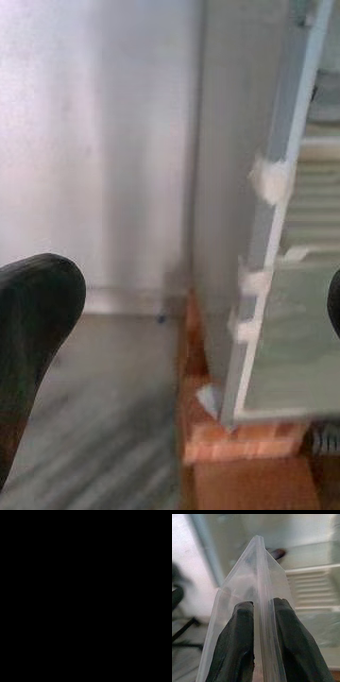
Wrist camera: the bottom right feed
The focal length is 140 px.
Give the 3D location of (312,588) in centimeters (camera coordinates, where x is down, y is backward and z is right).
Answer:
(-4.0, -57.0, 22.5)

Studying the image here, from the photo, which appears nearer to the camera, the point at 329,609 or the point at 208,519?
the point at 208,519

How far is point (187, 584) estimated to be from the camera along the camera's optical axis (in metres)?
1.002

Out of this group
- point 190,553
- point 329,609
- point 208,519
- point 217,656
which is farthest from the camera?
point 190,553

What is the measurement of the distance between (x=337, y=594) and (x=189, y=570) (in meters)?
0.862

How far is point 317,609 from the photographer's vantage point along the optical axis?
1.590 ft

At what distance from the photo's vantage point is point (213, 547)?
0.334 m

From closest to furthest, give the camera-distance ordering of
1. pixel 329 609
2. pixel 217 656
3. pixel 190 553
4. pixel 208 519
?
1. pixel 217 656
2. pixel 208 519
3. pixel 329 609
4. pixel 190 553

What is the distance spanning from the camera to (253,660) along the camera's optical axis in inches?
2.56

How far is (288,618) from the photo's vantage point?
0.071m

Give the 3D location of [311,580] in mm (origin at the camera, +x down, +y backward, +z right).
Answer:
(-77, -612, 236)

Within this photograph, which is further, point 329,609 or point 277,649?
point 329,609

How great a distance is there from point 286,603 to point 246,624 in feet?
0.100

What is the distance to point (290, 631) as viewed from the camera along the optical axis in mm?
66

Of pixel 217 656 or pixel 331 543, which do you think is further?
pixel 331 543

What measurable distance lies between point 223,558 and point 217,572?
1.85 inches

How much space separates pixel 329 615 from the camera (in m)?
0.488

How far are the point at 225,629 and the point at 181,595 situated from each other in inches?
35.92

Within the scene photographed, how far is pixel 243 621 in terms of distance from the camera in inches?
2.70

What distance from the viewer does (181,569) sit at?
93.2 cm

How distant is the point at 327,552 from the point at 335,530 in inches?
3.40

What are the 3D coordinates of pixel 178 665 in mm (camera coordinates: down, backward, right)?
(457, -938, -523)

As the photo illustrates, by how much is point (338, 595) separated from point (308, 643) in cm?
53.2
